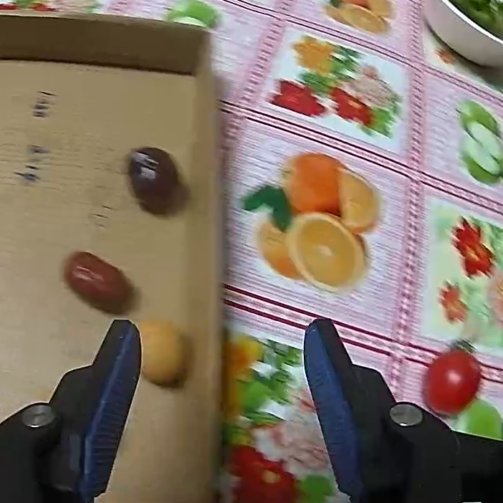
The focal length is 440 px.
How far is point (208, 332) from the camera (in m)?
0.166
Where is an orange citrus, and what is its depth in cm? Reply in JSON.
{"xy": [328, 255], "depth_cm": 23.3}
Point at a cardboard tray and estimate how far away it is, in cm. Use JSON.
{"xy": [37, 107], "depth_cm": 25.0}
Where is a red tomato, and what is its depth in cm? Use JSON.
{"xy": [451, 381], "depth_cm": 18.1}
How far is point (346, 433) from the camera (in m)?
0.078
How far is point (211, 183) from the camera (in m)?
0.203
